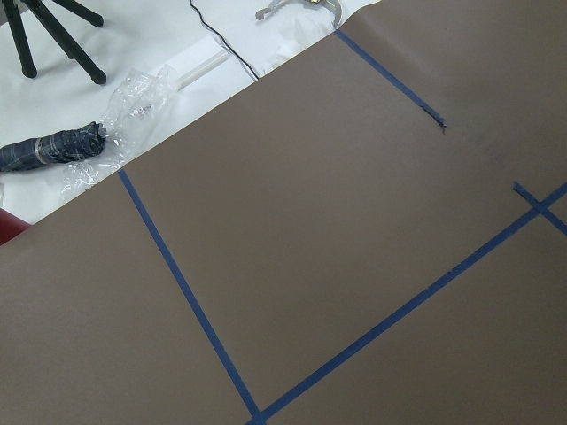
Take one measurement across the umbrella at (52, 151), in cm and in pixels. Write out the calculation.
Real size ≈ 4.9 cm
Endpoints: (48, 136), (55, 163)
Size in the image = √((55 − 48)² + (163 − 136)²) = 28 px
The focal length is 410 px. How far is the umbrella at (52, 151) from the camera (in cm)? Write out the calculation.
Depth = focal length × real size ÷ size in the image = 410 × 4.9 ÷ 28 = 71.8 cm
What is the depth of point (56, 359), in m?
0.511
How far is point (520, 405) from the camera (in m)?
0.408
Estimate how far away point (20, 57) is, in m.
0.860
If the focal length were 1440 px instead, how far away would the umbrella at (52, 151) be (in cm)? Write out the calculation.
Depth = focal length × real size ÷ size in the image = 1440 × 4.9 ÷ 28 = 252.0 cm
